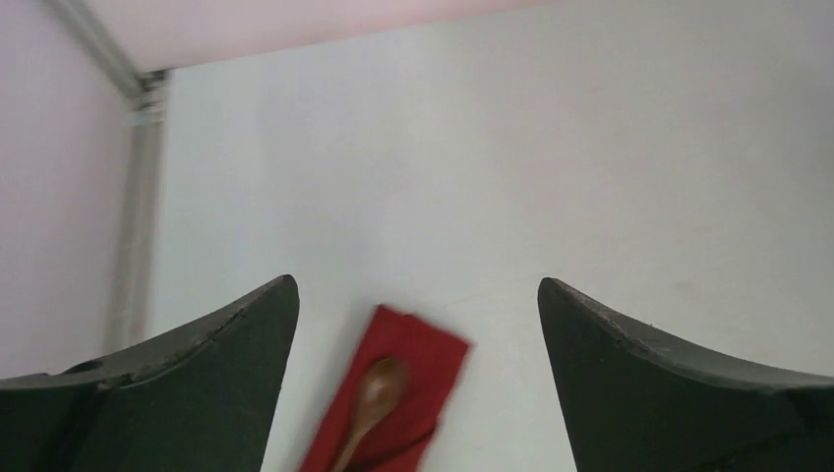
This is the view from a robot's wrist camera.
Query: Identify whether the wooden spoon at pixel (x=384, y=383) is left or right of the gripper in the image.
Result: Left.
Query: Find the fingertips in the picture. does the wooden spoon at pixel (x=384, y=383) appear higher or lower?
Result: Lower.
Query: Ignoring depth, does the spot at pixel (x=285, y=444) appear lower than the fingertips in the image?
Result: Yes.
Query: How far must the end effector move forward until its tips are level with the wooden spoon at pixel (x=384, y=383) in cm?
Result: About 4.3 cm.
